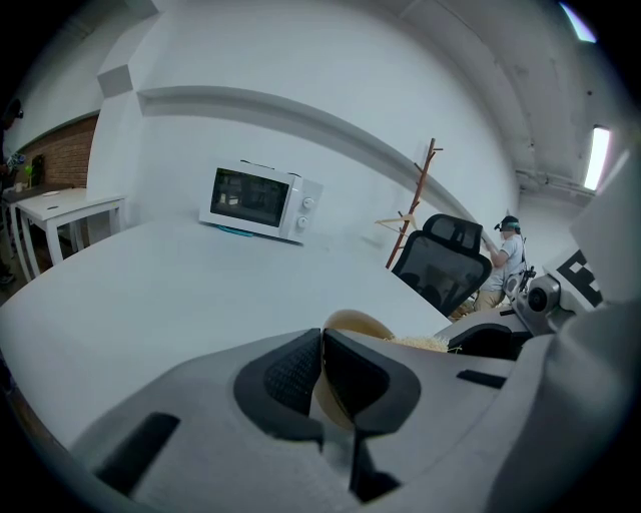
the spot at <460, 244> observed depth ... 24.4 inches
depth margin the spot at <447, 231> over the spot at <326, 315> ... 16.6 inches
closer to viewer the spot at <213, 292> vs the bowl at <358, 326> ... the bowl at <358, 326>
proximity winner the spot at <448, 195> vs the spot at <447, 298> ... the spot at <447, 298>
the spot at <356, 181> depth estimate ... 39.8 inches
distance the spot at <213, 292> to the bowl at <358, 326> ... 9.2 inches
